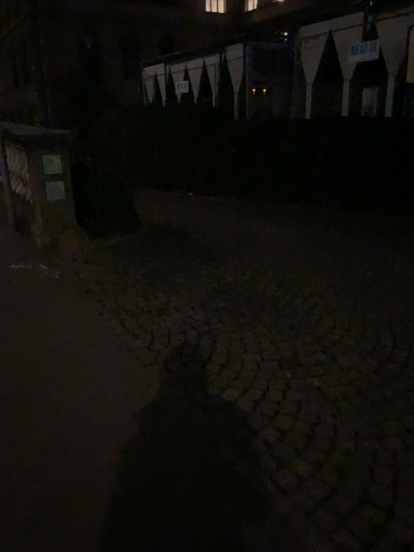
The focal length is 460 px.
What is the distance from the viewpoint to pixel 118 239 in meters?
4.88

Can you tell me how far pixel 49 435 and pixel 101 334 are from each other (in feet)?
2.99

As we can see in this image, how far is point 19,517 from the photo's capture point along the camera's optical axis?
1.58m

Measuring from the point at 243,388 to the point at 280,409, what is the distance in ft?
0.76

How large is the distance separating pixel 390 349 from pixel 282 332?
2.10 ft

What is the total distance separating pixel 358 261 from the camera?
4.51m

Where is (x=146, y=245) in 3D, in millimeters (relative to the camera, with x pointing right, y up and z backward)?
(-611, 248, -4699)

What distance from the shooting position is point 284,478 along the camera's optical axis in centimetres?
173

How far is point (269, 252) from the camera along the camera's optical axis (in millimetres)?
4746

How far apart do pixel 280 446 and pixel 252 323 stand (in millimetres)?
1164

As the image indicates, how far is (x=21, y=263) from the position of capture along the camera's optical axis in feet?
13.0

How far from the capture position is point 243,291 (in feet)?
11.7

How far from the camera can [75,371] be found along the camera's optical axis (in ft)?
7.95

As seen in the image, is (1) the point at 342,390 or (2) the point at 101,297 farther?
(2) the point at 101,297

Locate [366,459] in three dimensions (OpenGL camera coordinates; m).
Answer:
(0.64, -0.76, -1.83)

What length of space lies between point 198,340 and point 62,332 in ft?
2.78

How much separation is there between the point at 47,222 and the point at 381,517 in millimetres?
3813

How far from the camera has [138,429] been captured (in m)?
1.99

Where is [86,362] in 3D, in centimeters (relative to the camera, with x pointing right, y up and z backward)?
(-66, -51, -250)
